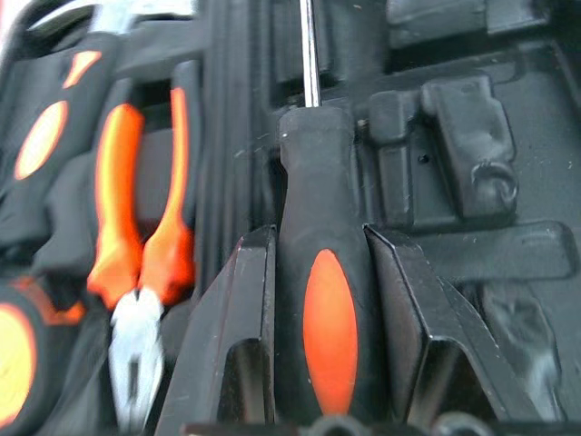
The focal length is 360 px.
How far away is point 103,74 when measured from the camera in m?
0.156

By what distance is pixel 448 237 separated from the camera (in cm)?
10.4

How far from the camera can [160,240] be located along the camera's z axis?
0.378 ft

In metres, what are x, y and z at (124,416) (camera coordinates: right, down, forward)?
(-0.047, 0.055, 0.100)

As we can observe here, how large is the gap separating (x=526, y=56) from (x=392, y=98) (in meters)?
0.045

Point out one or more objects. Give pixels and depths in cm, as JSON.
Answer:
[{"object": "pliers", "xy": [116, 209], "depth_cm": 12.5}, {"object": "screwdriver handle", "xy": [329, 318], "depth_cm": 6.9}]

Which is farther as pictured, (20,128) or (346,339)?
(20,128)

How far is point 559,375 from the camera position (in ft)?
0.276

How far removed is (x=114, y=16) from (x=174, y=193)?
112mm

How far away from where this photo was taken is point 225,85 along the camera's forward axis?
135 mm

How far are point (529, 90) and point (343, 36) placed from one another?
65 mm

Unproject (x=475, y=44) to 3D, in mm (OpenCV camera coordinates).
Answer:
(61, -58, 118)

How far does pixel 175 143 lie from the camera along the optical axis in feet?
0.429

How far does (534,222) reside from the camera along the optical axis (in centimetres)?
9.9

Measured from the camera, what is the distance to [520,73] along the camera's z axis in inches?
4.46

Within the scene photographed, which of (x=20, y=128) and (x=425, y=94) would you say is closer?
(x=425, y=94)

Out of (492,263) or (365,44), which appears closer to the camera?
(492,263)
